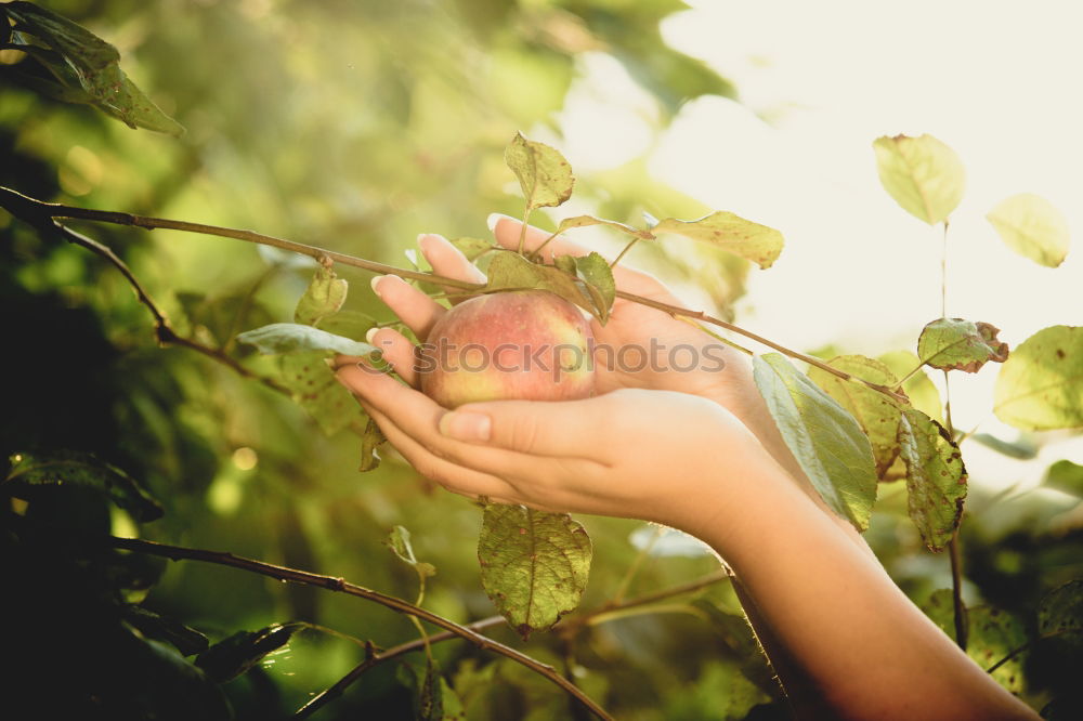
Q: From end to end, how long is the green leaf seen at x=820, y=437? I need it in centimetres.
A: It's about 6.8cm long.
Q: distance from camera to the apple seen at x=508, y=351? I need it in centimetres.
A: About 35.1cm from the camera.
Q: Depth of the green leaf seen at x=820, y=437 from the viewer? I need it in centimetres.
A: About 29.9cm from the camera.
Q: Can you estimate how long the apple seen at x=508, y=351 is? I need it in centimetres.
A: Around 7.0cm long.
